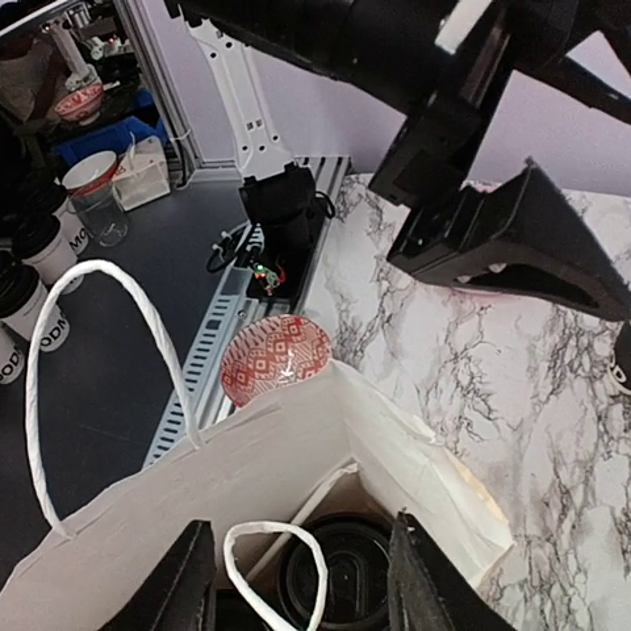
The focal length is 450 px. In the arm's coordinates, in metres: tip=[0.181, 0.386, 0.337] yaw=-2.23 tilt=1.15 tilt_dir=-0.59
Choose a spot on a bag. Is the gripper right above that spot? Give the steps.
Bag: at (264, 466)
Spot straight below the gripper: (350, 592)
Offset right in the picture: about -0.036 m
Offset up in the picture: about 0.062 m
Picture right, in the arm's axes = (cos(yaw), sin(yaw)) = (cos(-2.23), sin(-2.23)) = (-0.612, -0.790)
Picture up, in the arm's axes = (-sin(yaw), cos(yaw)) = (0.790, -0.612)
Move = offset right * picture right + offset up * picture up = -0.036 * (-0.612, -0.790) + 0.062 * (0.790, -0.612) = (0.071, -0.010) m
New position = tip + move = (0.181, 0.386) + (0.071, -0.010) = (0.252, 0.376) m
Distance to move = sqrt(0.071^2 + (-0.010)^2) = 0.072 m
Lined up (within 0.02 m)? 0.072 >= 0.02, so no
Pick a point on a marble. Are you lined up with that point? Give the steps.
Marble: at (606, 480)
Spot straight below the gripper: (350, 592)
Offset right in the picture: about 0.254 m
Offset up in the picture: about 0.074 m
Picture right, in the arm's axes = (cos(yaw), sin(yaw)) = (cos(-2.23), sin(-2.23)) = (-0.612, -0.790)
Picture up, in the arm's axes = (-sin(yaw), cos(yaw)) = (0.790, -0.612)
Move = offset right * picture right + offset up * picture up = 0.254 * (-0.612, -0.790) + 0.074 * (0.790, -0.612) = (-0.097, -0.246) m
New position = tip + move = (0.181, 0.386) + (-0.097, -0.246) = (0.084, 0.140) m
Distance to move = sqrt((-0.097)^2 + (-0.246)^2) = 0.264 m
Lined up (within 0.02 m)? 0.264 >= 0.02, so no
